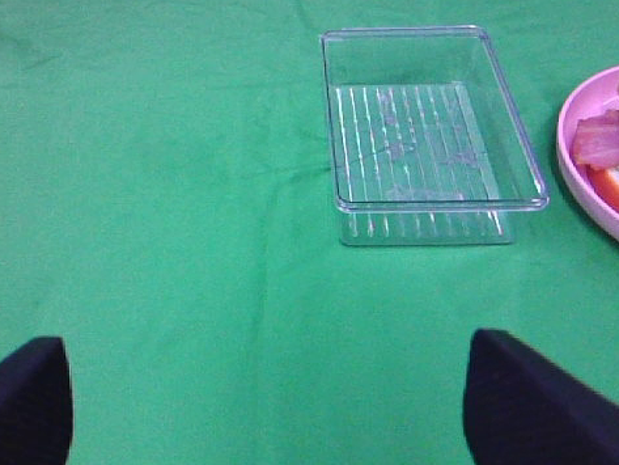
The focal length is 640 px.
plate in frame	Yes
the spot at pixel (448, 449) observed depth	0.36 metres
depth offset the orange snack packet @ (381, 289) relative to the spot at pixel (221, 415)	Not in this picture
